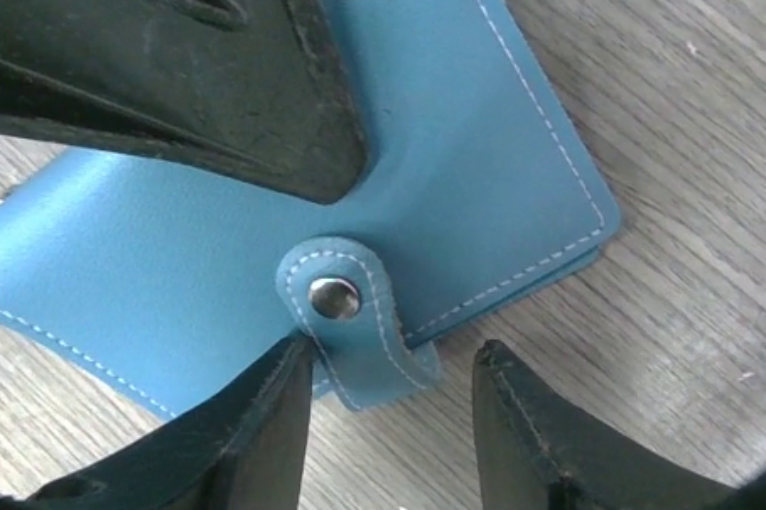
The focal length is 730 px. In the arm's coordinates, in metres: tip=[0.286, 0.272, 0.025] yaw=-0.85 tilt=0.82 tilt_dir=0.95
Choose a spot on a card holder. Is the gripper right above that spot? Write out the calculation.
Card holder: pixel (473, 159)
Spot straight below the gripper: (386, 355)
Error right in the picture ≈ 0.019 m
Error up in the picture ≈ 0.039 m
Picture right, in the arm's axes = (cos(yaw), sin(yaw)) = (cos(-0.85), sin(-0.85)) = (0.660, -0.751)
Picture up, in the arm's axes = (-sin(yaw), cos(yaw)) = (0.751, 0.660)
Move = error right * picture right + error up * picture up = 0.019 * (0.660, -0.751) + 0.039 * (0.751, 0.660) = (0.042, 0.011) m
Target = tip + move = (0.286, 0.272) + (0.042, 0.011) = (0.328, 0.283) m
Distance to move = sqrt(0.042^2 + 0.011^2) = 0.043 m
Lined up (within 0.02 m)? 0.043 >= 0.02, so no
